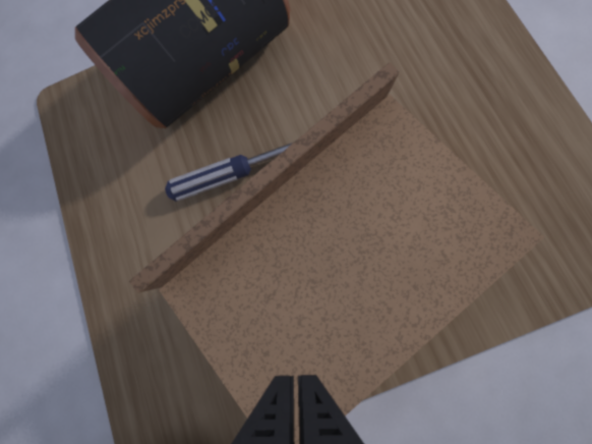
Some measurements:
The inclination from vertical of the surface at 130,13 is 85°.
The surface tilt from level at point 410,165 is 0°.
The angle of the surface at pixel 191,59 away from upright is 26°.
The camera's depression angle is 75°.
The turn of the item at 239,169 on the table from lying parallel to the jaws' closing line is 17°.
